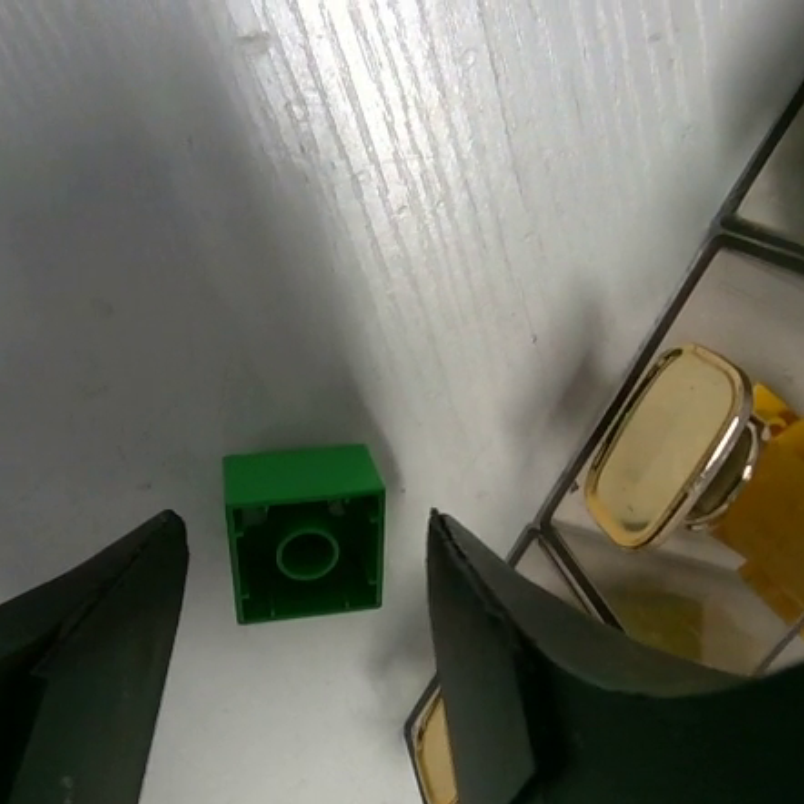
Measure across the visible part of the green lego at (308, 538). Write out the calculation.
Actual size ≈ 3.6 cm
Edge pixels: (300, 449), (315, 614)
Size in pixels = sqrt((315 - 300)^2 + (614 - 449)^2) = 166 px
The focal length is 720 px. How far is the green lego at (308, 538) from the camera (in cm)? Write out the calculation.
Depth = focal length * actual size / size in pixels = 720 * 3.6 / 166 = 15.6 cm
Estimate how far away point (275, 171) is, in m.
0.130
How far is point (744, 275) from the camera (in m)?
0.152
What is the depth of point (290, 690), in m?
0.197
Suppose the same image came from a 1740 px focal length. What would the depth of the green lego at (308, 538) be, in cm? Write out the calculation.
Depth = focal length * actual size / size in pixels = 1740 * 3.6 / 166 = 37.7 cm
